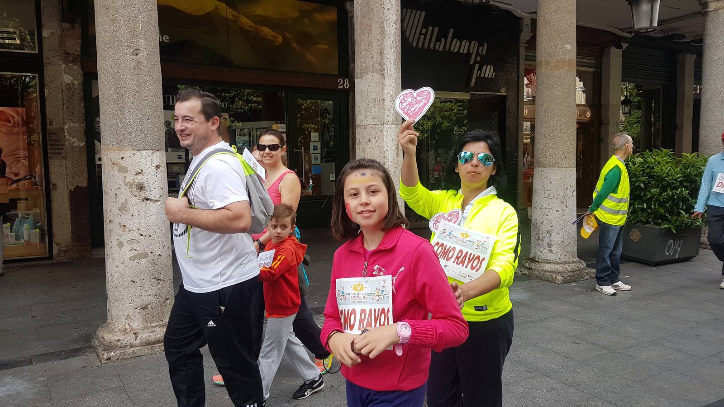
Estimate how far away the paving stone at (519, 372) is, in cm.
425.4
